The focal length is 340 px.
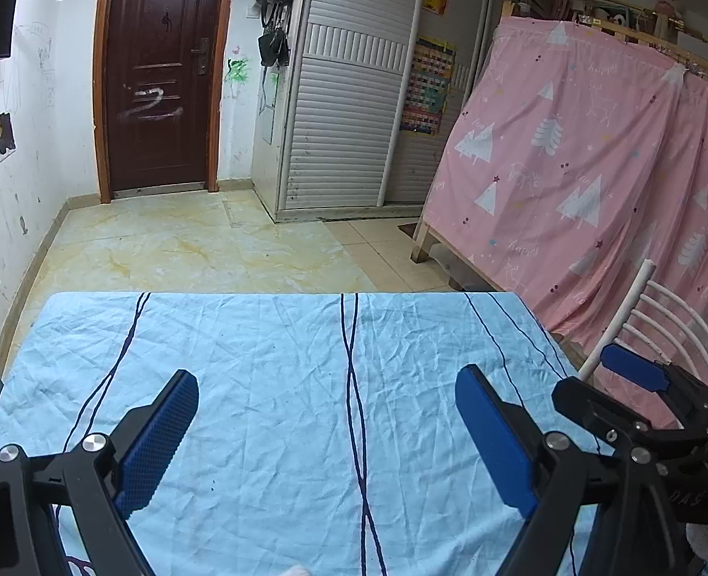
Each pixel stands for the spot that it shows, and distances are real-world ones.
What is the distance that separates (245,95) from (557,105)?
6.355ft

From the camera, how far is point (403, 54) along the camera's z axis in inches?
67.75

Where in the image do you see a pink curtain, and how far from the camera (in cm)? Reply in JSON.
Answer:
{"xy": [599, 180], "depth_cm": 106.5}

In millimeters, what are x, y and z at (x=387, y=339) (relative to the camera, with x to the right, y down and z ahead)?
(33, 50, 328)

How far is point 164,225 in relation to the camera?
181.3cm

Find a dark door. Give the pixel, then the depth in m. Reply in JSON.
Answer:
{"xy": [157, 69], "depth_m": 1.621}

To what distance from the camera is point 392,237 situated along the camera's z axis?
220.7cm

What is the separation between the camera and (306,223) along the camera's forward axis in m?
2.149

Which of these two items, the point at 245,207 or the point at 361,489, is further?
the point at 245,207

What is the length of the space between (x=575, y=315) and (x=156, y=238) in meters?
2.127

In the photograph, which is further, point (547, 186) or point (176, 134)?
point (176, 134)

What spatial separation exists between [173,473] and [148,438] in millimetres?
148

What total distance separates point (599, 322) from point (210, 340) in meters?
1.417

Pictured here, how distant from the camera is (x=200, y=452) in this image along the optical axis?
19.6 cm

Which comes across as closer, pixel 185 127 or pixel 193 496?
pixel 193 496

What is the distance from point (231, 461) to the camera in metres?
0.198

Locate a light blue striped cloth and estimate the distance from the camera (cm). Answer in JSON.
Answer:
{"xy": [267, 374], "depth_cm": 26.6}

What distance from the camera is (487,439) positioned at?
89 mm

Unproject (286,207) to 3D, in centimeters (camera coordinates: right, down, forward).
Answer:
(-41.5, -50.2, 204.3)

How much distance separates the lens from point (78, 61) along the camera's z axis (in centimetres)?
123.9
